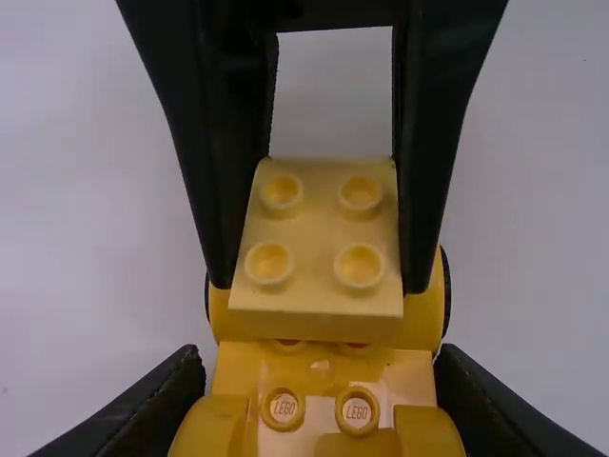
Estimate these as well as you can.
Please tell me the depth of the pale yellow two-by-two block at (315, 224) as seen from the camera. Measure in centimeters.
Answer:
7.9 cm.
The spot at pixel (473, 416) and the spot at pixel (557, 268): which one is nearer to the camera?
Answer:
The spot at pixel (473, 416).
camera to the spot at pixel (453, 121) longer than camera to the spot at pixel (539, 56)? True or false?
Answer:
False.
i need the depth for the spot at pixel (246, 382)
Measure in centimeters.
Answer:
8.2 cm.
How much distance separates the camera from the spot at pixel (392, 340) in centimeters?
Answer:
7.7 cm.
